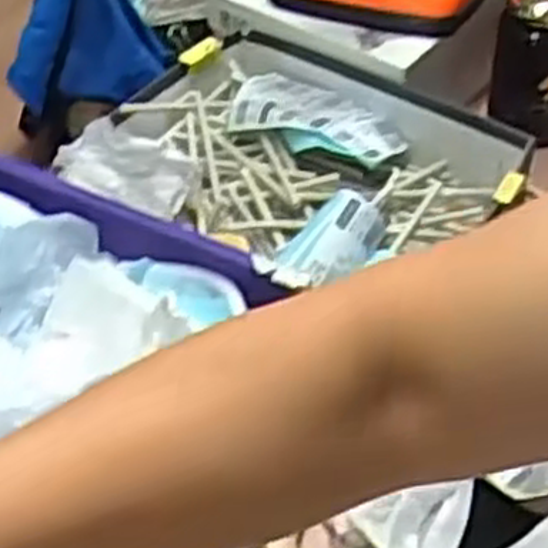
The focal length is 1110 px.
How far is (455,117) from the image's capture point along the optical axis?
3.071 ft

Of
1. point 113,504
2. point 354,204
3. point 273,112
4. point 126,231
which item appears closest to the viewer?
point 113,504

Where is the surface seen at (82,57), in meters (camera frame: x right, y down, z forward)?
(-0.165, -0.185, 0.938)

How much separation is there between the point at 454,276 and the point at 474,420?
0.163 ft

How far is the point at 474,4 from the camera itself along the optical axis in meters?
0.99

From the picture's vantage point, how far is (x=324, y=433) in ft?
1.29

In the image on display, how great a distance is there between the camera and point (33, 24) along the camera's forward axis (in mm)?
944

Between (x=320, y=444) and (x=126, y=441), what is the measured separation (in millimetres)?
68

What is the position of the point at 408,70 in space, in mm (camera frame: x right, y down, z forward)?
(115, -174, 947)

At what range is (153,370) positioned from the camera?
1.305ft

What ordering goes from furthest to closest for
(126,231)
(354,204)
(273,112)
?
1. (273,112)
2. (354,204)
3. (126,231)

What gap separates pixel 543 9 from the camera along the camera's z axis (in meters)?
0.94

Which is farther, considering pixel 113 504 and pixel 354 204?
pixel 354 204

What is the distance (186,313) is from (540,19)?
449 millimetres

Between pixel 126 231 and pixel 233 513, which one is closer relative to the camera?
pixel 233 513

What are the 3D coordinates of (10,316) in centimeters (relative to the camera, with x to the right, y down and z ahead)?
(-18.2, 2.9, 76.0)

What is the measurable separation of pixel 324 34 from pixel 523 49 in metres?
0.17

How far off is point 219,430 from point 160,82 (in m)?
0.64

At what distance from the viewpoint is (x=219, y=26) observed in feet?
3.48

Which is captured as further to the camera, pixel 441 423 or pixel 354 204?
pixel 354 204

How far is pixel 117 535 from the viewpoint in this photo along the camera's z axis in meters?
0.39

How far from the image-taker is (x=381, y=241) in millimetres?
851

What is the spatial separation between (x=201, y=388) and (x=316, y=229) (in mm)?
447
